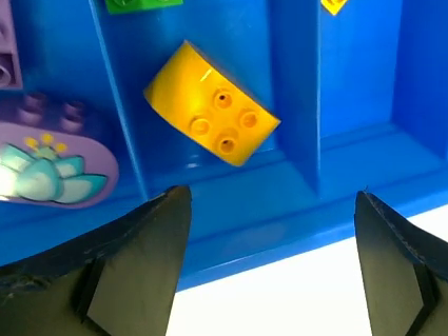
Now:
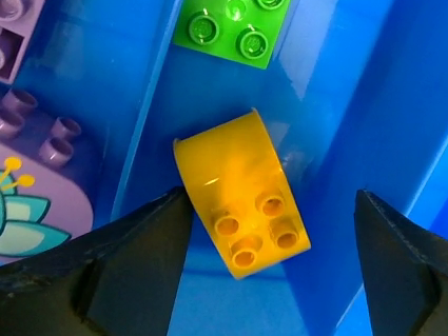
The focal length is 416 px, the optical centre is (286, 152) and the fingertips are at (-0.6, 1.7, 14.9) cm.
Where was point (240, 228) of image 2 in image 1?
[211, 125]
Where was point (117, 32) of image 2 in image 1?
[71, 23]
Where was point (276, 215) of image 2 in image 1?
[231, 105]
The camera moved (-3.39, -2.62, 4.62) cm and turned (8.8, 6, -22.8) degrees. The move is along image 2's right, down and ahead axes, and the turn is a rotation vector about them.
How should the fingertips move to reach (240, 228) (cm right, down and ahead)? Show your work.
Match in image 1: (211, 125)
Lens distortion: small
With the camera's turn undone = (211, 125) rotated by (-8.8, -6, 22.8) degrees = (171, 151)
Disparity in y = 151 - 228 = -77 px
Pixels from centre = 151 - 152 = -1 px
Depth = (focal length · move down - pixels from centre · move ahead) / disparity = (416 · (-2.62) - (-1) · 4.62) / (-77) = (-1089.92 - (-4.62)) / (-77) = -1085.3 / (-77) = 14.1 cm
Right of the camera = (x - centre x) · depth / focal length = (240 - 286) · 14.1 / 416 = -1.6 cm
Down from the camera = (y - centre y) · depth / focal length = (228 - 152) · 14.1 / 416 = 2.6 cm
Offset = (right, down, depth) - fingertips = (-1.6, 2.6, 14.1) - (-0.6, 1.7, 14.9) = (-1.0, 0.9, -0.8) cm
Between the fingers? yes
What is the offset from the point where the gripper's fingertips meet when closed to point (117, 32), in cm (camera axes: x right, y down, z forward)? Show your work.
Match in image 1: (71, 23)
Lens distortion: small
With the camera's turn undone = (71, 23) rotated by (-8.8, -6, 22.8) degrees = (83, 3)
Disparity in x = 83 - 117 = -34 px
Pixels from centre = 83 - 286 = -203 px
Depth = (focal length · move right - pixels from centre · move ahead) / disparity = (416 · (-3.39) - (-203) · 4.62) / (-34) = (-1410.24 - (-937.86)) / (-34) = -472.38 / (-34) = 13.9 cm
Right of the camera = (x - centre x) · depth / focal length = (117 - 286) · 13.9 / 416 = -5.6 cm
Down from the camera = (y - centre y) · depth / focal length = (32 - 152) · 13.9 / 416 = -4.0 cm
Offset = (right, down, depth) - fingertips = (-5.6, -4.0, 13.9) - (-0.6, 1.7, 14.9) = (-5.0, -5.7, -1.0) cm
Between the fingers? no
